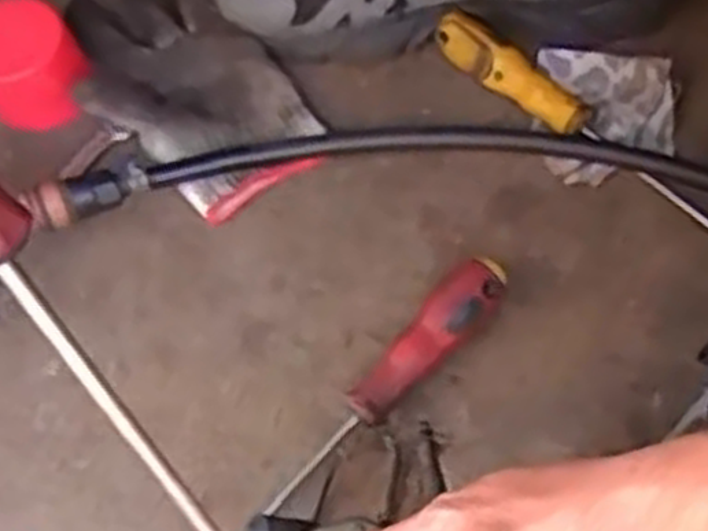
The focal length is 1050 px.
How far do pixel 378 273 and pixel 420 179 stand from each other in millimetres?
67

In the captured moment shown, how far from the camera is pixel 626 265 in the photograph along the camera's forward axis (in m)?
0.600

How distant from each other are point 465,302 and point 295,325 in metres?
0.104

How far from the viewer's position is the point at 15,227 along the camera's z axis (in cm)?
27.6

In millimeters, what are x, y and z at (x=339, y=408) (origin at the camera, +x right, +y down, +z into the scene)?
(-7, 80, 585)

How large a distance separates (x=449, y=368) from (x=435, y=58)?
0.225 meters

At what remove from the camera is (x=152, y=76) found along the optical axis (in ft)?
2.329

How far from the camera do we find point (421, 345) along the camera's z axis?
566 mm

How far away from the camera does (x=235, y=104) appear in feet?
2.249

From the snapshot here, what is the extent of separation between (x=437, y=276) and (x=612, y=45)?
0.208 metres

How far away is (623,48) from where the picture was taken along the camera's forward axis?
691mm

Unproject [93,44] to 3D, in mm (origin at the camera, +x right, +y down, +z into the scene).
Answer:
(-160, -137, 720)

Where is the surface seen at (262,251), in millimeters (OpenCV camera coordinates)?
(-52, -7, 647)

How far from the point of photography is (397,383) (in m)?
0.564

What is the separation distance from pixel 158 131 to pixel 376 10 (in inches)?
6.01

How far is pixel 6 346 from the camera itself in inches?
25.28

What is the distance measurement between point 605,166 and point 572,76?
0.237 ft

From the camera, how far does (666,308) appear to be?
581 millimetres
